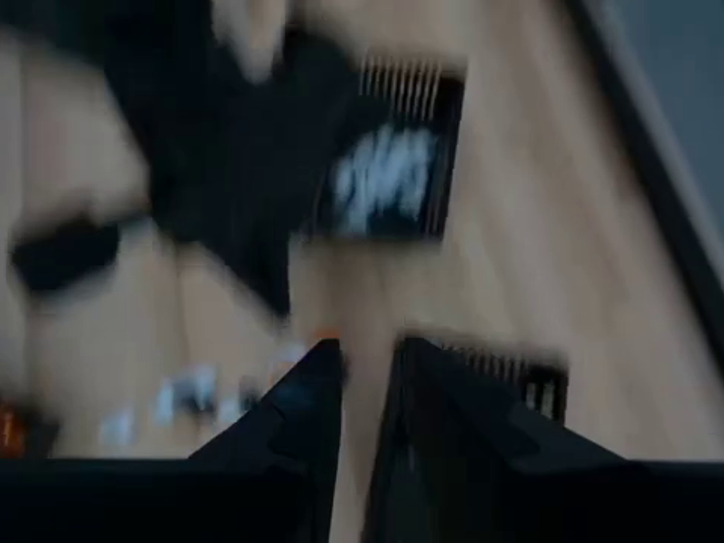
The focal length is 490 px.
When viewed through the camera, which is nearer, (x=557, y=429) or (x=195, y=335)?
(x=557, y=429)

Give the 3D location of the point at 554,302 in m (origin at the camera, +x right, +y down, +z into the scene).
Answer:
(0.149, 0.024, 0.398)

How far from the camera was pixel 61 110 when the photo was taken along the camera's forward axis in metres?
0.456

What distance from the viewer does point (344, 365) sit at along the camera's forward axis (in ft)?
1.259

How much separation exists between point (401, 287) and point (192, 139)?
0.783ft

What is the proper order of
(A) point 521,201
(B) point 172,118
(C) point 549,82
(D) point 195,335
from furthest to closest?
(C) point 549,82 → (A) point 521,201 → (D) point 195,335 → (B) point 172,118

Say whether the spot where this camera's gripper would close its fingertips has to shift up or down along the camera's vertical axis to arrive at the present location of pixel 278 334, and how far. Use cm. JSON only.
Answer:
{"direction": "down", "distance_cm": 3.1}

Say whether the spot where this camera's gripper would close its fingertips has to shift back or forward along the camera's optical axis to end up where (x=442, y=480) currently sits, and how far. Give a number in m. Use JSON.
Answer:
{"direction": "back", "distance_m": 0.024}

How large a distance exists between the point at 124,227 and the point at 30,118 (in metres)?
0.363

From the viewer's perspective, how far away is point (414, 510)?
1.150ft

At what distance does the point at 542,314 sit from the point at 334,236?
0.577ft

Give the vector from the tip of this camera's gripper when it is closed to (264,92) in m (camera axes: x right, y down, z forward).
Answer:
(-0.036, -0.081, 0.061)

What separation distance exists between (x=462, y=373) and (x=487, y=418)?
0.68 inches

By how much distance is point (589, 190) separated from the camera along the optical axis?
1.396 ft

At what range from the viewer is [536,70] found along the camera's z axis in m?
0.461

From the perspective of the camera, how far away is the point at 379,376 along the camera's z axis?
15.03 inches

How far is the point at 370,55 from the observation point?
0.469 m

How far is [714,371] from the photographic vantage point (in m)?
0.382

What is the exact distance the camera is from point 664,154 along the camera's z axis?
1.373ft

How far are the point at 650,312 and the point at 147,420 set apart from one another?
397mm

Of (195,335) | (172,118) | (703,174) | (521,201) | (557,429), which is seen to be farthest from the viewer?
(703,174)

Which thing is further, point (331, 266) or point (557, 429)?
point (331, 266)

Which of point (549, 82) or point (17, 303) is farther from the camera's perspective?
point (549, 82)

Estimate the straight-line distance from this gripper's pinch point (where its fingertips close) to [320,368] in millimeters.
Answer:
23

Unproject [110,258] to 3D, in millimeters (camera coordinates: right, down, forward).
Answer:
(-100, -5, 189)

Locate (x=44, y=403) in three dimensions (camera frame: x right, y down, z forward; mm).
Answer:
(-254, 106, 375)

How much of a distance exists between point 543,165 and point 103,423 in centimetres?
41.8
